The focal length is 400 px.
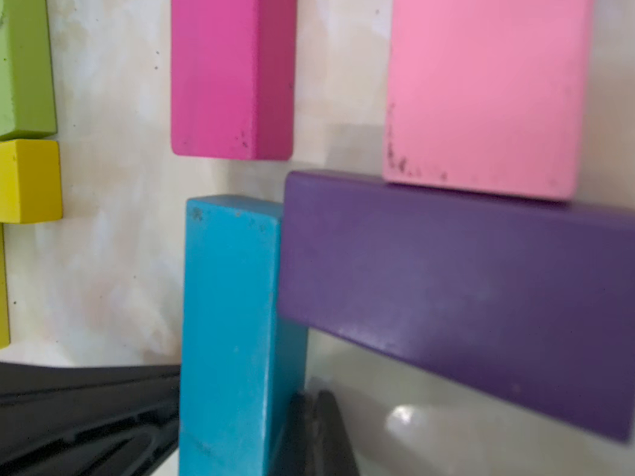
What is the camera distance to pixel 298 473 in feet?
0.24

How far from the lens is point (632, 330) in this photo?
5.4 centimetres

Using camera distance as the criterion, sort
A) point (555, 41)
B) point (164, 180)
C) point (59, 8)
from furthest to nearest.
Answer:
1. point (59, 8)
2. point (164, 180)
3. point (555, 41)

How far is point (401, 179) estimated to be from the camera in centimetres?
6.9

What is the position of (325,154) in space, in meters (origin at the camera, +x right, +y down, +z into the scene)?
(0.002, -0.019, 0.094)

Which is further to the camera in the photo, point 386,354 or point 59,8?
point 59,8

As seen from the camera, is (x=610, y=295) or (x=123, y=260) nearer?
(x=610, y=295)

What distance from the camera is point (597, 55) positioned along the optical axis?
0.208 feet

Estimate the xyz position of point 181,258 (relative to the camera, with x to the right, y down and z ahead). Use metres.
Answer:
(-0.042, 0.005, 0.127)

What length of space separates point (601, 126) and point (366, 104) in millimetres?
44

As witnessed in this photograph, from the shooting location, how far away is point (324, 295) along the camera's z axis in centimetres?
8.0

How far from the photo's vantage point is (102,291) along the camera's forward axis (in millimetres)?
154

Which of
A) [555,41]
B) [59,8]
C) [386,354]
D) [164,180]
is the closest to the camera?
[555,41]

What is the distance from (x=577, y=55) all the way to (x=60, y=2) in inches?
7.02

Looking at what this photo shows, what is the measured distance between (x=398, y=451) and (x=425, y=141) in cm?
6.5

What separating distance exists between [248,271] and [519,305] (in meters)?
0.05

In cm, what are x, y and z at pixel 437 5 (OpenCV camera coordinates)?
(1.9, -3.5, 6.1)

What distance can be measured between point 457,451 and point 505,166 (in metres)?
0.06

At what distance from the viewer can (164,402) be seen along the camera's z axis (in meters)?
0.11

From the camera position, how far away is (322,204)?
0.08 metres

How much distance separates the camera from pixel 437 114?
0.06 m

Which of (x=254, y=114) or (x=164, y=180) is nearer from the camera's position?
(x=254, y=114)

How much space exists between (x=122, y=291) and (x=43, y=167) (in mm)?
58
